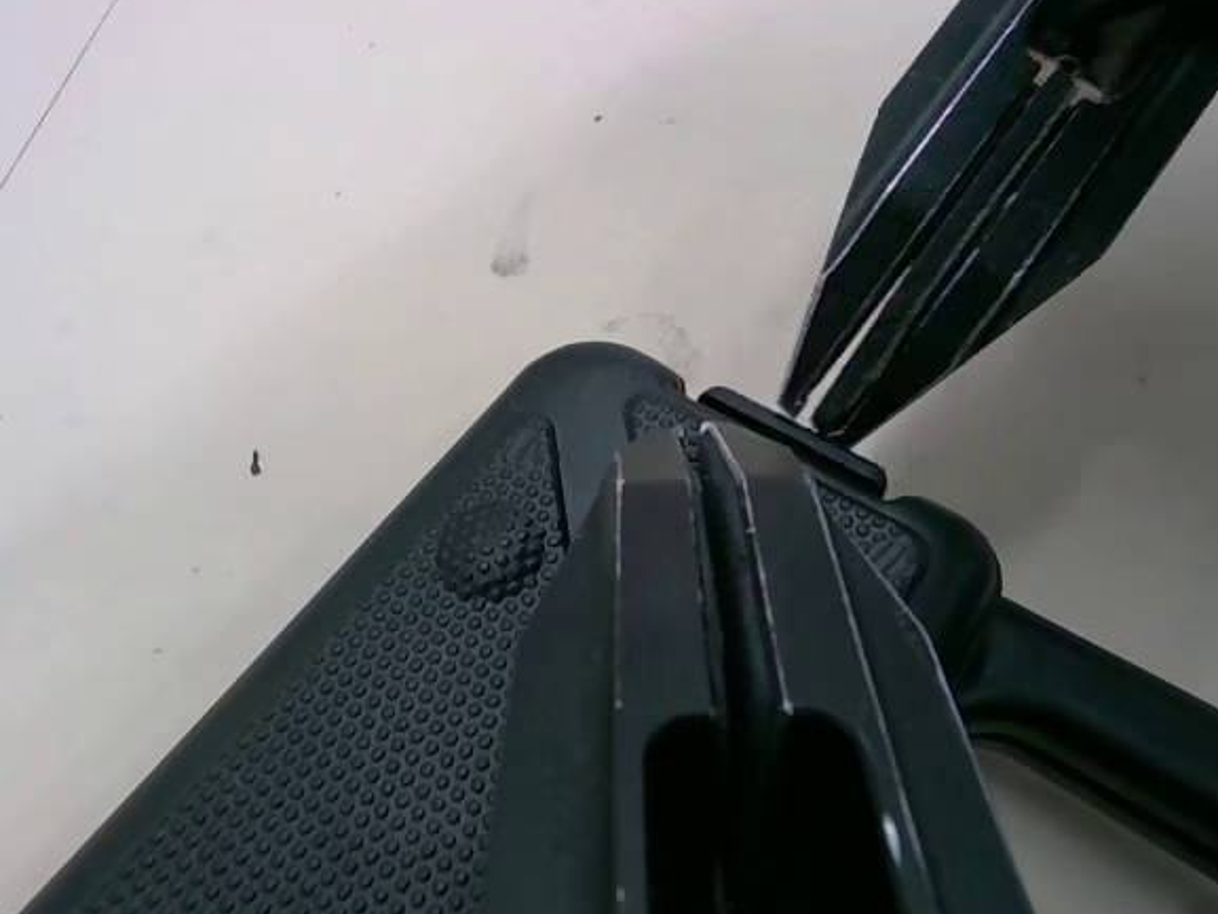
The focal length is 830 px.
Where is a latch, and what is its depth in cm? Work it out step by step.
Pixel: (792, 423)
Endpoints: (707, 389), (884, 488)
Size in pixels = √((884 − 707)² + (488 − 389)²) = 203 px
True size ≈ 2.9 cm
Distance = focal length × true size ÷ size in pixels = 830 × 2.9 ÷ 203 = 11.9 cm
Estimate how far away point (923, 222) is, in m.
0.111
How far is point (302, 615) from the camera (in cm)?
10.5
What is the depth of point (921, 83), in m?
0.114
